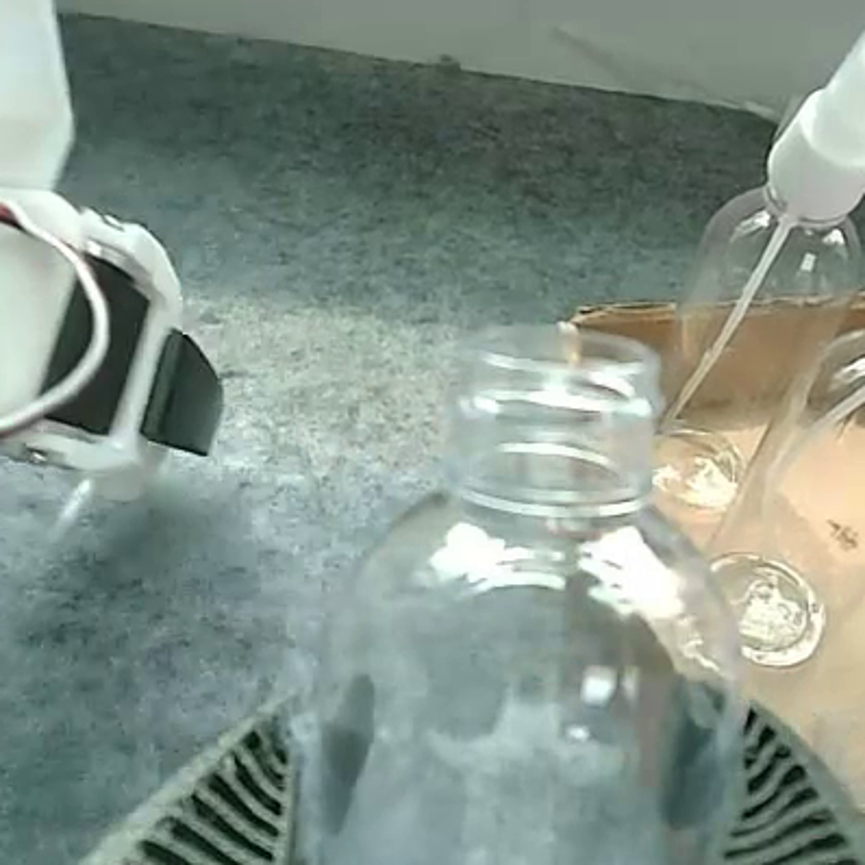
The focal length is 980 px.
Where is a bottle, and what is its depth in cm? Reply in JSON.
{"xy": [781, 242], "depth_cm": 23.0}
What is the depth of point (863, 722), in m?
0.260
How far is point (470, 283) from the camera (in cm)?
35.2
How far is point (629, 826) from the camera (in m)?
0.098
